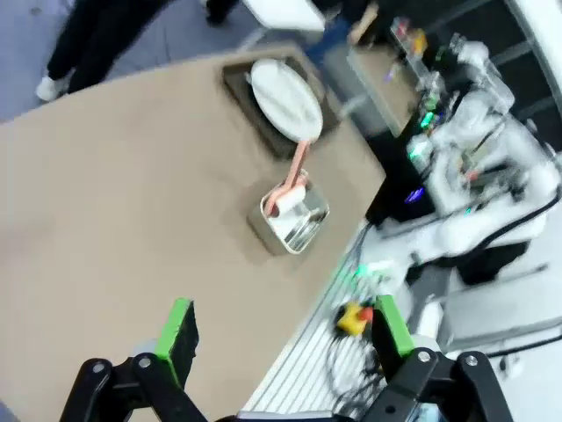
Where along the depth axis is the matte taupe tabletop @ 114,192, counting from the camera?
44.9 centimeters.
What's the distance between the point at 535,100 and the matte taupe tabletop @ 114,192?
481.0 centimeters.
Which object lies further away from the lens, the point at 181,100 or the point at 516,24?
The point at 516,24.
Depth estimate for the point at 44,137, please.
38.4 centimeters.
